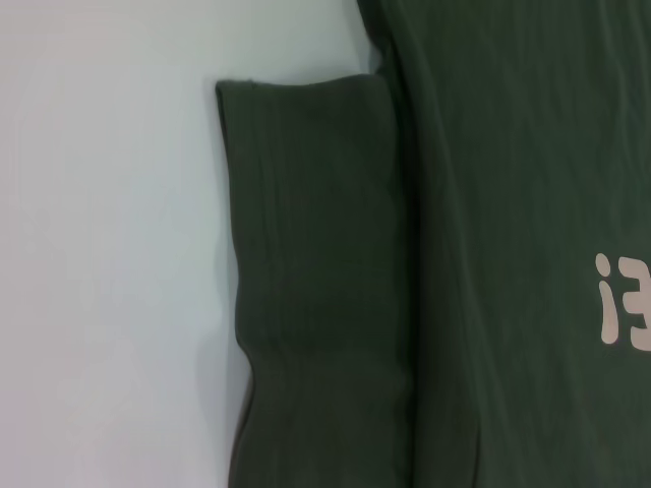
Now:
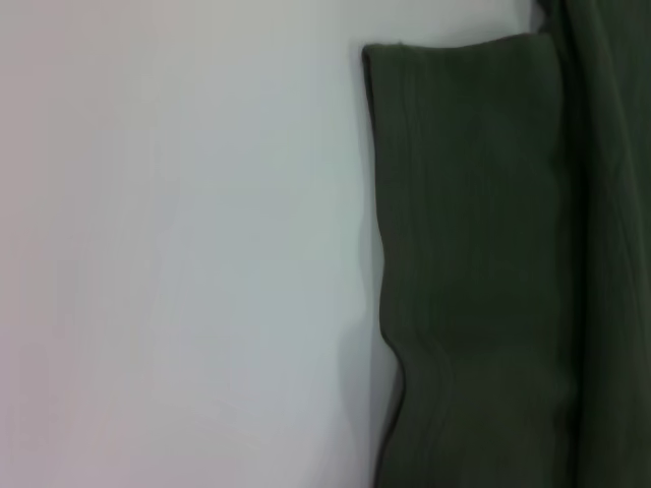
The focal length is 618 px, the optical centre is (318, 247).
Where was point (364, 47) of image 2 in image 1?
[217, 83]
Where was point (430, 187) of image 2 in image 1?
[281, 208]
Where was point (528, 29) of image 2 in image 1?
[367, 70]
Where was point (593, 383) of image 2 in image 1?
[425, 376]
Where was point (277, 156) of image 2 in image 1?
[134, 181]
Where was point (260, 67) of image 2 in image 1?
[118, 100]
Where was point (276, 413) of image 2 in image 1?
[134, 417]
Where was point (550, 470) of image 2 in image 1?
[391, 454]
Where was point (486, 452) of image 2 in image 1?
[333, 442]
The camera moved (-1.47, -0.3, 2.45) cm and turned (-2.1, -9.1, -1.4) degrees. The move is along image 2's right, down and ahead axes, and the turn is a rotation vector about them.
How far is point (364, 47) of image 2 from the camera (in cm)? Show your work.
Match in image 1: (217, 83)
Lens distortion: small
Without the rotation = (217, 83) rotated by (2.1, 9.1, 1.4) degrees = (320, 59)
Parallax in x = 320 - 364 = -44 px
Pixels from centre = 320 - 318 = 2 px
Depth = (focal length * move right - pixels from centre * move ahead) / parallax = (618 * (-1.47) - 2 * 2.45) / (-44) = (-908.46 - 4.9) / (-44) = -913.36 / (-44) = 20.8 cm
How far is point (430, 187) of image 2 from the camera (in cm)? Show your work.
Match in image 1: (281, 208)
Lens distortion: small
Without the rotation = (281, 208) rotated by (2.1, 9.1, 1.4) degrees = (381, 185)
Parallax in x = 381 - 430 = -49 px
Pixels from centre = 381 - 318 = 63 px
Depth = (focal length * move right - pixels from centre * move ahead) / parallax = (618 * (-1.47) - 63 * 2.45) / (-49) = (-908.46 - 154.35) / (-49) = -1062.81 / (-49) = 21.7 cm
